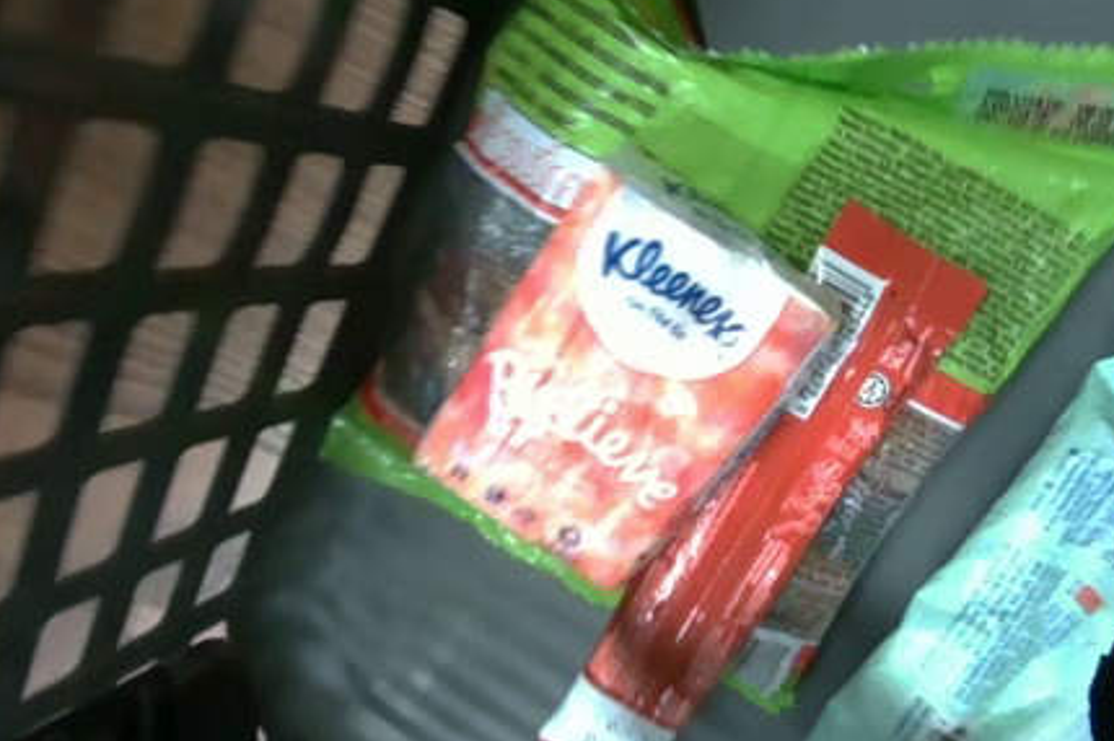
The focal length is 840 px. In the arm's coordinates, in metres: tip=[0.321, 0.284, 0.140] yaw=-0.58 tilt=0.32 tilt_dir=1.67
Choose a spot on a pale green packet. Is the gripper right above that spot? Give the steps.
Pale green packet: at (1091, 617)
Spot straight below the gripper: (761, 464)
Error right in the image ≈ 0.072 m
Error up in the image ≈ -0.034 m
Image right, in the arm's axes = (cos(yaw), sin(yaw)) = (cos(-0.58), sin(-0.58)) = (0.836, -0.548)
Image up, in the arm's axes = (-sin(yaw), cos(yaw)) = (0.548, 0.836)
Move = error right × image right + error up × image up = 0.072 × (0.836, -0.548) + (-0.034) × (0.548, 0.836) = (0.042, -0.068) m
New position = tip + move = (0.321, 0.284) + (0.042, -0.068) = (0.363, 0.216) m
Distance to move = √(0.042² + (-0.068)²) = 0.080 m
Lined up (within 0.02 m)? 0.080 ≥ 0.02, so no
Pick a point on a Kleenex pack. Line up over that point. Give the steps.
Kleenex pack: at (628, 358)
Spot straight below the gripper: (761, 464)
Error right in the image ≈ -0.021 m
Error up in the image ≈ 0.027 m
Image right, in the arm's axes = (cos(yaw), sin(yaw)) = (cos(-0.58), sin(-0.58)) = (0.836, -0.548)
Image up, in the arm's axes = (-sin(yaw), cos(yaw)) = (0.548, 0.836)
Move = error right × image right + error up × image up = -0.021 × (0.836, -0.548) + 0.027 × (0.548, 0.836) = (-0.003, 0.034) m
New position = tip + move = (0.321, 0.284) + (-0.003, 0.034) = (0.318, 0.318) m
Distance to move = √((-0.003)² + 0.034²) = 0.034 m
Already lined up (within 0.02 m)? 0.034 ≥ 0.02, so no
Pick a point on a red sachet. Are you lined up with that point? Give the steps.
Red sachet: at (742, 527)
Spot straight below the gripper: (761, 464)
Error right in the image ≈ -0.003 m
Error up in the image ≈ -0.015 m
Image right, in the arm's axes = (cos(yaw), sin(yaw)) = (cos(-0.58), sin(-0.58)) = (0.836, -0.548)
Image up, in the arm's axes = (-sin(yaw), cos(yaw)) = (0.548, 0.836)
Move = error right × image right + error up × image up = -0.003 × (0.836, -0.548) + (-0.015) × (0.548, 0.836) = (-0.011, -0.011) m
New position = tip + move = (0.321, 0.284) + (-0.011, -0.011) = (0.310, 0.273) m
Distance to move = √((-0.011)² + (-0.011)²) = 0.016 m
Lined up (within 0.02 m)? 0.016 < 0.02, so yes
